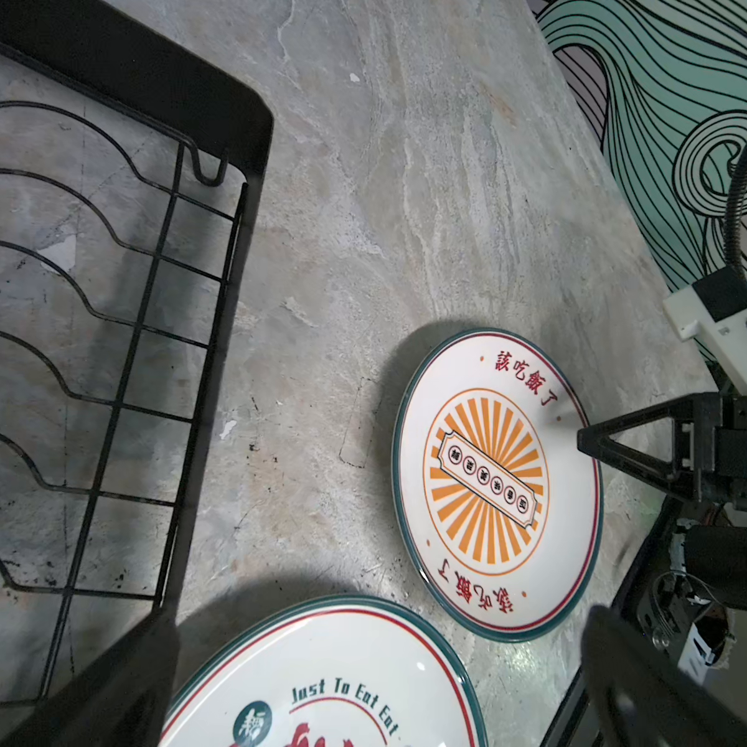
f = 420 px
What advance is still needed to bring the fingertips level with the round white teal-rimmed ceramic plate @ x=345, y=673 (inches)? 2.8 inches
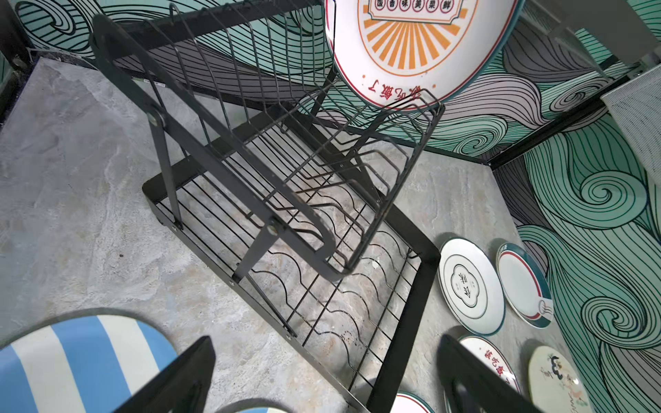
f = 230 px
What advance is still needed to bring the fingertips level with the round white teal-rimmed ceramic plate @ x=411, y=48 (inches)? 10.1 inches
